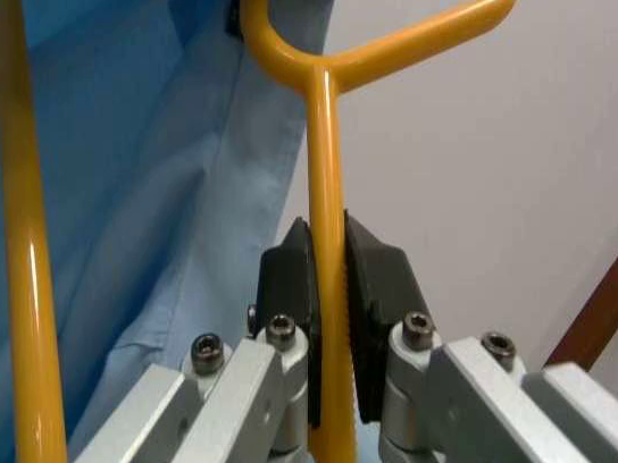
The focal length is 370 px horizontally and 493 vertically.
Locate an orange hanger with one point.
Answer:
(326,199)

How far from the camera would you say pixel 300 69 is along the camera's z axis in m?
0.143

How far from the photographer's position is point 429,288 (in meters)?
0.660

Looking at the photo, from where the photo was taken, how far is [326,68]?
14.2cm

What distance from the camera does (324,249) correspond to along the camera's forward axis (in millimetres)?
119

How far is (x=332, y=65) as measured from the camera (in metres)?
0.143

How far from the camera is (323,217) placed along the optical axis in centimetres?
12.3

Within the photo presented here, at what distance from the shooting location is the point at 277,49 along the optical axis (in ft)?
0.479
